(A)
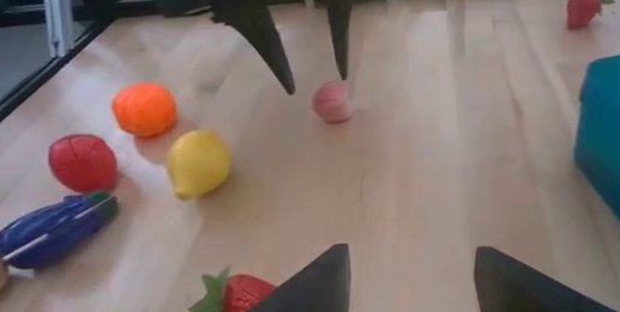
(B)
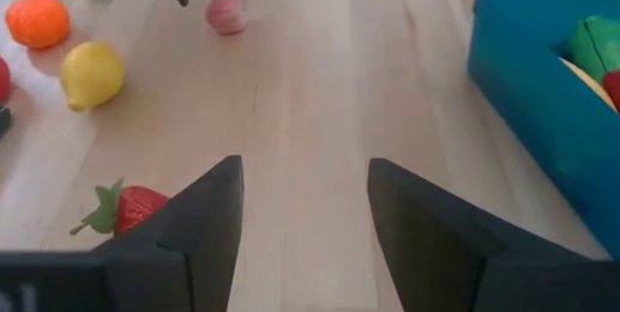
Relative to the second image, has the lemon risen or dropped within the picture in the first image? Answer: dropped
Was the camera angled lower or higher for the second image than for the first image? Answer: lower
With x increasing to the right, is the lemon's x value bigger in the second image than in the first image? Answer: no
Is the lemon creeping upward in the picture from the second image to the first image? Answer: no
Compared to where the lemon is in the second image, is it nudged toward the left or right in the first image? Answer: right
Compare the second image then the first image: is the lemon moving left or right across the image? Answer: right
